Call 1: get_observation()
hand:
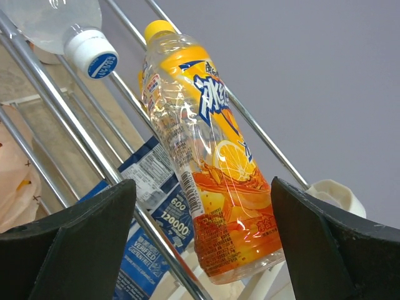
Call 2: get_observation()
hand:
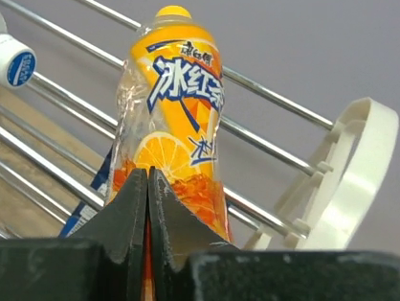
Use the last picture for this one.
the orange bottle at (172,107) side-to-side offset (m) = right by 0.012
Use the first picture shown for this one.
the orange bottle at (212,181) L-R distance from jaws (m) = right by 0.006
